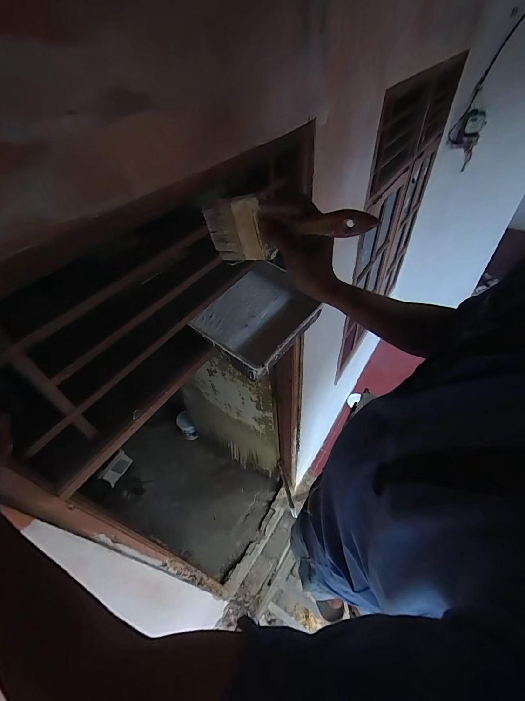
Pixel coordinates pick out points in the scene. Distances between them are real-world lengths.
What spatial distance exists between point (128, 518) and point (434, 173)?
3314 mm

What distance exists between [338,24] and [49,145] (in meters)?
0.663

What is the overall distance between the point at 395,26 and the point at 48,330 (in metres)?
1.179

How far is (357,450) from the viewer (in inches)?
14.09

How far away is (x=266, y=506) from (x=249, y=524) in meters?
0.175

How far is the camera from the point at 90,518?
535mm

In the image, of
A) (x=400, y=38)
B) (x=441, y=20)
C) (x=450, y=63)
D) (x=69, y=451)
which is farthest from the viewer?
(x=450, y=63)

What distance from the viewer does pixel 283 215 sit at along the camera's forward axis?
0.314m

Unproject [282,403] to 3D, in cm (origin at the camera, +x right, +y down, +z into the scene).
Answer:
(10.0, 26.2, 147.8)

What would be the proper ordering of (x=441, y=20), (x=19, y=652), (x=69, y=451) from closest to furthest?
(x=19, y=652) < (x=69, y=451) < (x=441, y=20)

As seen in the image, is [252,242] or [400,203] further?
[400,203]

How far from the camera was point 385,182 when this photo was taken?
1.314 meters

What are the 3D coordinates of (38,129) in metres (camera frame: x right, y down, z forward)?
(-0.198, -0.196, 0.266)

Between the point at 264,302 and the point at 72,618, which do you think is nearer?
the point at 72,618

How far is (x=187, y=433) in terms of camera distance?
2.499m

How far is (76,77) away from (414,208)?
235.6 cm

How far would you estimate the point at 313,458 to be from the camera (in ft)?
8.477

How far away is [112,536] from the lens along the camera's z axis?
604 mm

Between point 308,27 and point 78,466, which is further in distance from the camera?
point 308,27

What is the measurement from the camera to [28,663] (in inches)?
7.56

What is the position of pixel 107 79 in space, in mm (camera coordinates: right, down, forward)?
(-146, -253, 282)

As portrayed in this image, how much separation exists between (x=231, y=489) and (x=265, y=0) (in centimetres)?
249.0

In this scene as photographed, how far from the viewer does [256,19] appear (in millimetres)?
419
